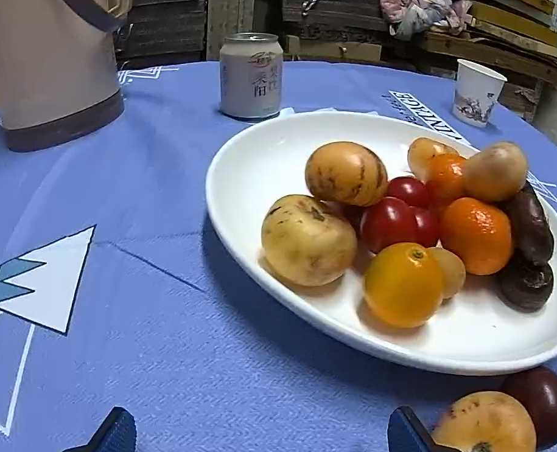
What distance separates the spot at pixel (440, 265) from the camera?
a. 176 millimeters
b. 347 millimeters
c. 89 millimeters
a

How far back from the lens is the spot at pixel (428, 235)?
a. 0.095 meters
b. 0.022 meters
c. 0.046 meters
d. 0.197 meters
d

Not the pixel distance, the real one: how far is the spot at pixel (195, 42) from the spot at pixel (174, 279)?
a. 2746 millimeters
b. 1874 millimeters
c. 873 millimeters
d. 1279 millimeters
d

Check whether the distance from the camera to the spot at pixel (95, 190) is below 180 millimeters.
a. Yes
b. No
b

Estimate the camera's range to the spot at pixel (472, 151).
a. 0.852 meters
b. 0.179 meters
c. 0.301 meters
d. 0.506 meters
c

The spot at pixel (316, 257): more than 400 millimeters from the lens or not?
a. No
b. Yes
a

